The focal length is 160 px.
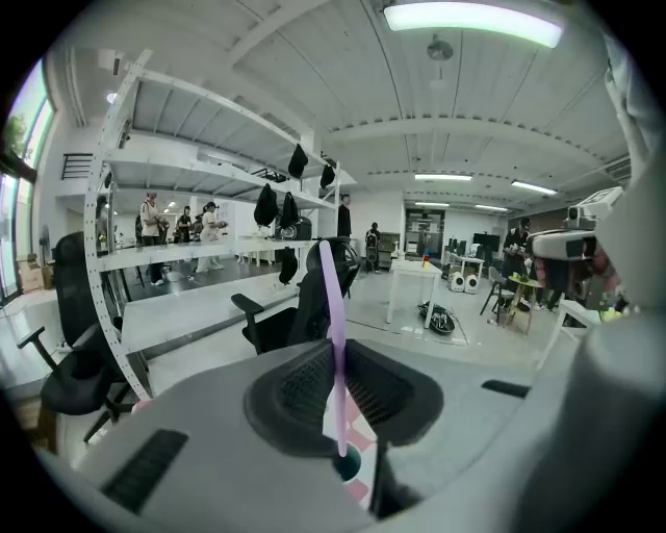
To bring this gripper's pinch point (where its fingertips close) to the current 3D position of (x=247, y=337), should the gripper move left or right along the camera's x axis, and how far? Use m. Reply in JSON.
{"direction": "left", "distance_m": 0.578}

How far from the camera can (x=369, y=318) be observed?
2.030 m

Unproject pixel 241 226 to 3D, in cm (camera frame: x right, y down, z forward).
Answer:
(-280.5, -111.9, 426.0)

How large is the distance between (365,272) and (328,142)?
3.326 meters

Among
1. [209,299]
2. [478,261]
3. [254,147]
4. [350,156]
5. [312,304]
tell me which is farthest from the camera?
[478,261]

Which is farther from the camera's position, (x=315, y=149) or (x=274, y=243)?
(x=315, y=149)

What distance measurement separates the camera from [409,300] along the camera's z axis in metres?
2.607

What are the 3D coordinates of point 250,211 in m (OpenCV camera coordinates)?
(-2.449, -1.496, 4.093)

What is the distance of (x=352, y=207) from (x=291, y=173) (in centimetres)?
382.9

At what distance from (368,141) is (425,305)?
9.518ft

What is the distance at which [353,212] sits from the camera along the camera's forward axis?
4.703 m

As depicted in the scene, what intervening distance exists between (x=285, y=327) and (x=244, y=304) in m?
0.402

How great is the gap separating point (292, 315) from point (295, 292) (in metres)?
0.197

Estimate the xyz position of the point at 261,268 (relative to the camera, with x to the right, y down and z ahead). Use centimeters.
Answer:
(-176.0, 11.2, 356.1)

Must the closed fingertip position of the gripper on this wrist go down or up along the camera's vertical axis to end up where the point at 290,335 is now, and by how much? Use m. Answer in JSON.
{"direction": "down", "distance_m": 0.301}

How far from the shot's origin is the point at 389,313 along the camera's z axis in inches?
74.16

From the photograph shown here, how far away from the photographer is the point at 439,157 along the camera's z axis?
2456 millimetres

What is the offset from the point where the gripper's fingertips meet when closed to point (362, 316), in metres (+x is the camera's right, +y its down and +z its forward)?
(0.370, 0.679, 1.943)

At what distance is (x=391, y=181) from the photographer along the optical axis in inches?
159.25

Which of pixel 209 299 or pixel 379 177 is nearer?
pixel 209 299

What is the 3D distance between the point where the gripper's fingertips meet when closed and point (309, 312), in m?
0.574

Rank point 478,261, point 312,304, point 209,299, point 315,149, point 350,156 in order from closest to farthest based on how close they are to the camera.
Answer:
point 312,304 < point 209,299 < point 315,149 < point 350,156 < point 478,261

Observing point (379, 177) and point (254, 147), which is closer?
point (254, 147)

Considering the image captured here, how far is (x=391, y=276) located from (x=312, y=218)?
9.536 feet

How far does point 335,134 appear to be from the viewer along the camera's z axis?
6.934 feet

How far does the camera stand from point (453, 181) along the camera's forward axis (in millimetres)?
3376

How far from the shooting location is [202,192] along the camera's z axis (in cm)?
94.9
